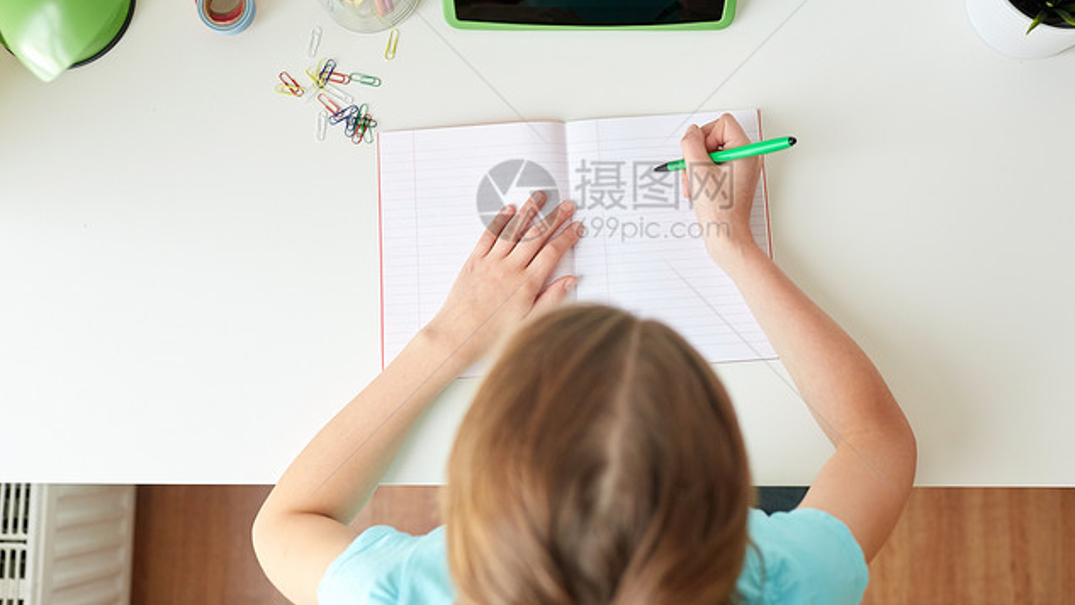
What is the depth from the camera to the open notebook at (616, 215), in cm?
84.0
